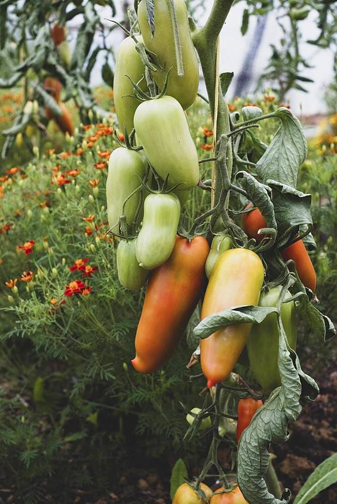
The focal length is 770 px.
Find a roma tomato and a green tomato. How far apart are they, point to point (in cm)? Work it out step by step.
Roma tomato: pixel (170, 303), depth: about 55.3 cm
Green tomato: pixel (270, 339), depth: about 55.6 cm
Offset across the image: about 7.7 cm
Depth offset = 55.6 - 55.3 = 0.3 cm
Total distance = sqrt(offset across the image^2 + depth offset^2) = sqrt(7.7^2 + 0.3^2) = 7.7 cm
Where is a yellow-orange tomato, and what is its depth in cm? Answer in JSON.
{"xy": [223, 296], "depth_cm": 52.7}
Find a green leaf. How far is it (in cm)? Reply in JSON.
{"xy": [232, 318], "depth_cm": 50.7}
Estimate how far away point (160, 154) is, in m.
0.523
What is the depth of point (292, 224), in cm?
56.7
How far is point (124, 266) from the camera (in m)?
0.558
